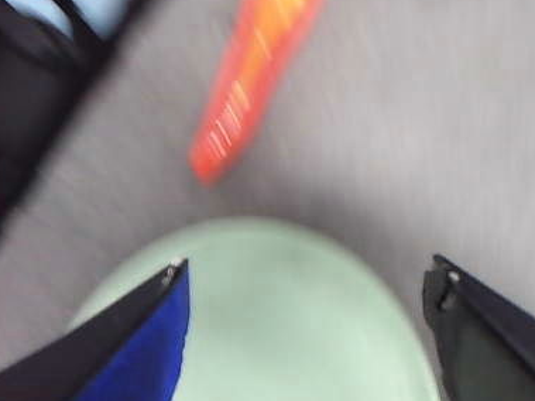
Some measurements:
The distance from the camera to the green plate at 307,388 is thirty-one centimetres.
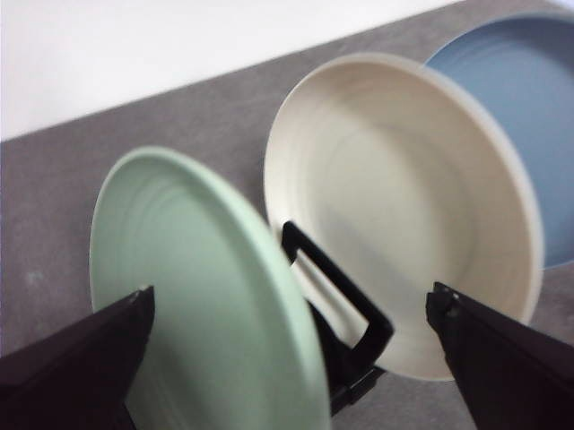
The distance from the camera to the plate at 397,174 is twenty-six centimetres.
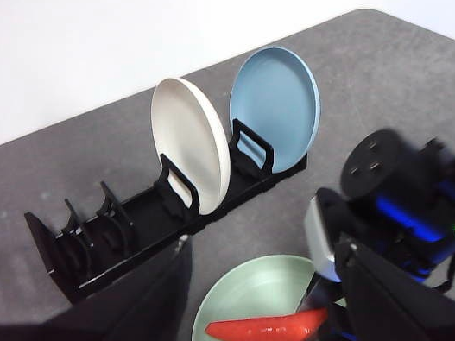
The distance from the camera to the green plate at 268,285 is fifty-one centimetres.
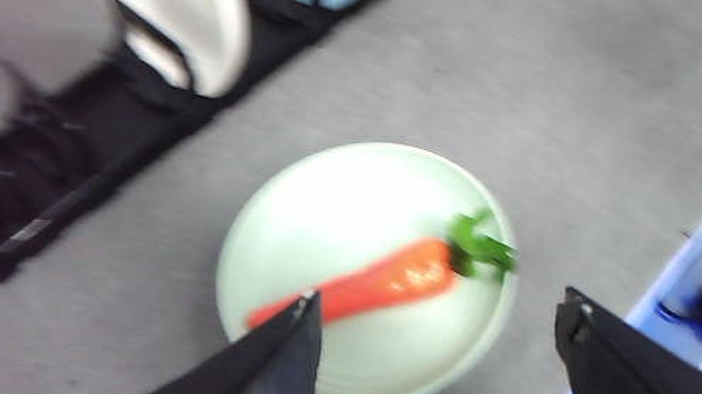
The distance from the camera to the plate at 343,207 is fifty centimetres.
